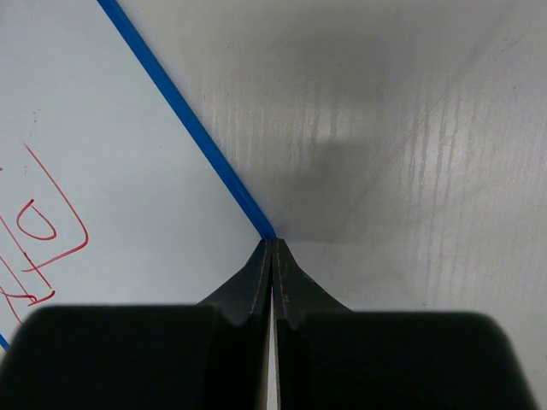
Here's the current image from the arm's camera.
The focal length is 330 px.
distance between the spot at pixel (318, 207) and the spot at pixel (464, 212) (centimeters) = 6
true distance the spot at pixel (380, 68) to the spot at pixel (271, 216) (centimeters) = 8
the spot at pixel (464, 212) distance from viewpoint (centimeters) = 13
the spot at pixel (61, 299) observed depth (centimeters) = 20
the spot at pixel (74, 29) depth estimate (centimeters) = 16
